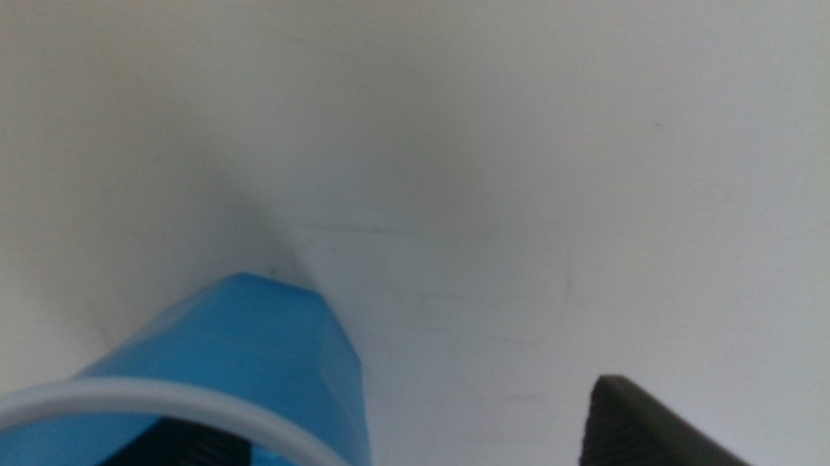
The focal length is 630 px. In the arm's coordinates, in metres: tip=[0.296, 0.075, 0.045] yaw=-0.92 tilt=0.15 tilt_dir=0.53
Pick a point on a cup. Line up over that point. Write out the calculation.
Cup: at (228, 378)
Where the gripper would land: (406, 373)
Error right in the image ≈ -0.033 m
Error up in the image ≈ 0.013 m
Image right, in the arm's axes = (cos(yaw), sin(yaw)) = (cos(-0.92), sin(-0.92)) = (0.606, -0.796)
Image up, in the arm's axes = (-sin(yaw), cos(yaw)) = (0.796, 0.606)
Move = error right × image right + error up × image up = -0.033 × (0.606, -0.796) + 0.013 × (0.796, 0.606) = (-0.010, 0.034) m
Target = tip + move = (0.296, 0.075) + (-0.010, 0.034) = (0.286, 0.109) m
Length of the move = √((-0.010)² + 0.034²) = 0.035 m
Lined up before the move (within 0.02 m)? 0.035 ≥ 0.02, so no
